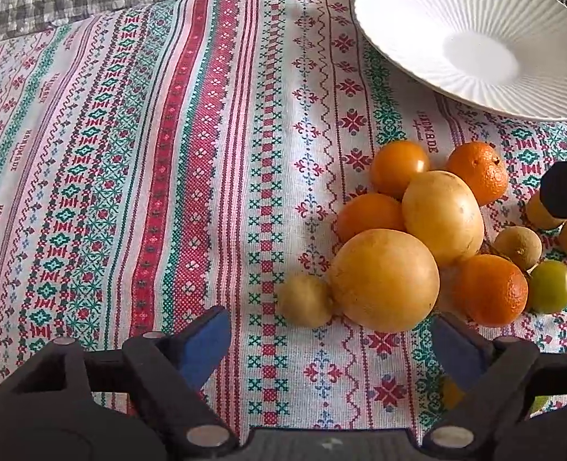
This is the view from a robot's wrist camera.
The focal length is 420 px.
Query: The spot at pixel (x=304, y=410) or the spot at pixel (x=227, y=208): which one is nearer the camera?
Result: The spot at pixel (x=304, y=410).
Query: quick q: the spot at pixel (x=212, y=4) farther from cam than the spot at pixel (x=252, y=93)? (Y/N)
Result: Y.
Query: How far away does the spot at pixel (x=425, y=26) sit from the point where this was shot in cm?
Result: 29.0 cm.
Query: So how far away from us is the spot at pixel (x=295, y=98) in this picture in cm?
Result: 26.5 cm.
